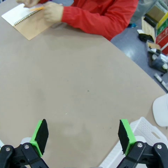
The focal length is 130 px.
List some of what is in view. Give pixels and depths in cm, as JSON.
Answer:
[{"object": "notebook", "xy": [29, 22], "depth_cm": 51.9}]

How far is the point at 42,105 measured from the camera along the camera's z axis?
0.405 meters

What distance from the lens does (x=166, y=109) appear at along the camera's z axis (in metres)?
0.391

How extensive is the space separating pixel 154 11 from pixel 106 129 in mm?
2714

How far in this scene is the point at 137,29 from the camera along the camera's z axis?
2.012 m

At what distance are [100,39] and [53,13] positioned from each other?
9.54 inches

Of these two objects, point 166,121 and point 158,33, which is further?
point 158,33

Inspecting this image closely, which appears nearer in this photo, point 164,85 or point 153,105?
point 153,105

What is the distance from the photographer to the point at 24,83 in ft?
1.372

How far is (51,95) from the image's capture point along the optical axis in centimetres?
42.3

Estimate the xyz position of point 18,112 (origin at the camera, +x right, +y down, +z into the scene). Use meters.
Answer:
(-0.220, 0.094, 0.381)

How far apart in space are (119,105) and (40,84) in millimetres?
298

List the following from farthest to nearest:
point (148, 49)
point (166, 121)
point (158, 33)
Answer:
point (158, 33), point (148, 49), point (166, 121)

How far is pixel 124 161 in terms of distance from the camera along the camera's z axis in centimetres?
7.2

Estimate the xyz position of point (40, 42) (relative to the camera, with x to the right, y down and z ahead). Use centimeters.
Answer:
(-18.1, -17.2, 48.9)

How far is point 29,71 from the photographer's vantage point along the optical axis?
17.23 inches

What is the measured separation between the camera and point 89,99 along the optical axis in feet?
1.452

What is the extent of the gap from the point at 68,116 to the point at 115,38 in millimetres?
1686
